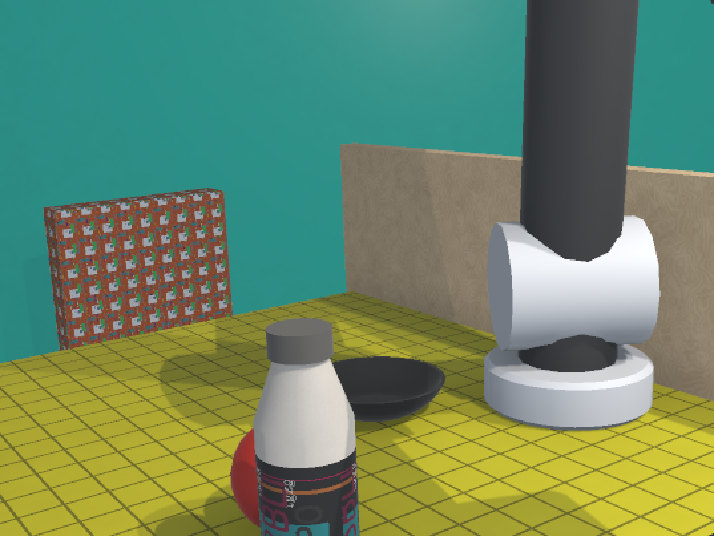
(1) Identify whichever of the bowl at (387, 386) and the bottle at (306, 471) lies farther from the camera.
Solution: the bowl
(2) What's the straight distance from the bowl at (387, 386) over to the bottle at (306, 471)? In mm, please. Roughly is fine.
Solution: approximately 333 mm
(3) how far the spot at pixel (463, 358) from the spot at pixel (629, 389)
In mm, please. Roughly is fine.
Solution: approximately 193 mm
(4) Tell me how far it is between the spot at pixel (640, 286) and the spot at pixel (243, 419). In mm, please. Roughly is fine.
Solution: approximately 301 mm
